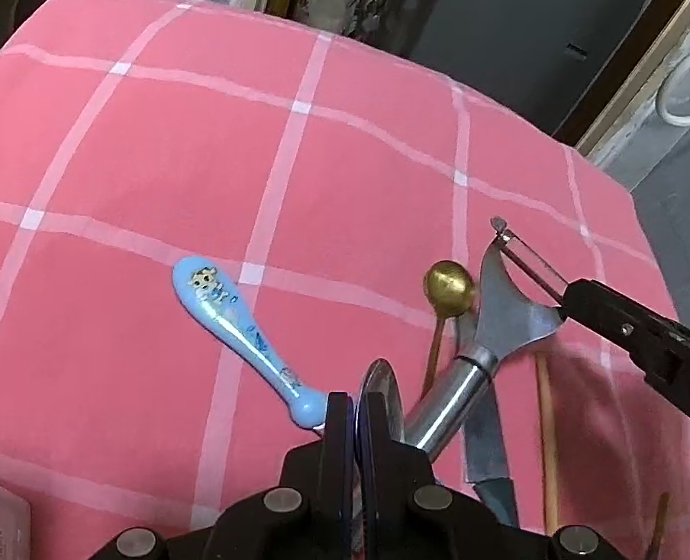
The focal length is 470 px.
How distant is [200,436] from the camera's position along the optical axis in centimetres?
16.0

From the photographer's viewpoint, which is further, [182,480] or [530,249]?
[530,249]

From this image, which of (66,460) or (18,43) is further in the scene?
(18,43)

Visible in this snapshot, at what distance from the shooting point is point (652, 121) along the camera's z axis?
714 millimetres

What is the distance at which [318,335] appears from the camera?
197 mm

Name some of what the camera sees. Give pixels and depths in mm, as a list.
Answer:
- knife (487, 455): 192 mm
- gold spoon (449, 287): 225 mm
- blue cartoon spoon (239, 329): 181 mm
- steel spoon (382, 394): 121 mm
- pink checked cloth (208, 153): 217 mm

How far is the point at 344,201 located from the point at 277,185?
0.034 metres

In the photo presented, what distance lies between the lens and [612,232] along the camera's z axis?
1.061 feet

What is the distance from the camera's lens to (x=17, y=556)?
104mm

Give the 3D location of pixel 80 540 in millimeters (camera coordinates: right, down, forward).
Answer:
(-92, 89, 125)

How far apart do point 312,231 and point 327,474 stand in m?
0.145

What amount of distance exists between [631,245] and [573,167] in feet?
0.262

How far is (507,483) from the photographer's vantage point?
0.186 metres

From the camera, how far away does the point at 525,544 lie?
0.068 meters

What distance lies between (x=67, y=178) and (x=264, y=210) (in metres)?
0.097

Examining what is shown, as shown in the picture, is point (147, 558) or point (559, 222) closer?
point (147, 558)

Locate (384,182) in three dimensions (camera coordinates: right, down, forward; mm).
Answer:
(21, -52, 248)

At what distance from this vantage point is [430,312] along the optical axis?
22.4 centimetres
